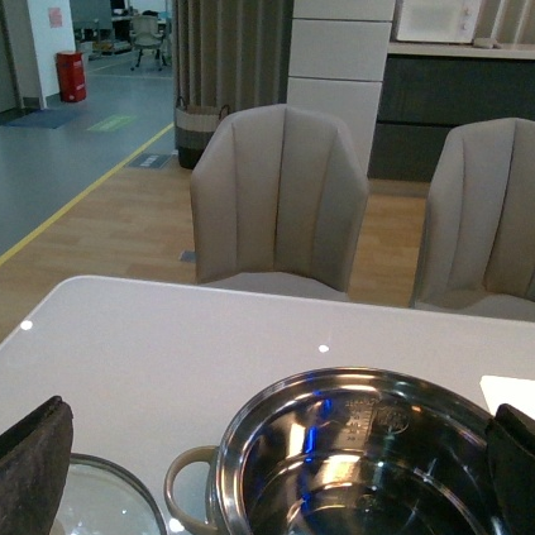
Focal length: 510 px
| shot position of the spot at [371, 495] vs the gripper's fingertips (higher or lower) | Lower. |
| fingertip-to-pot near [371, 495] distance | 37.7 centimeters. |
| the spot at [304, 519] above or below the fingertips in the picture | Below. |
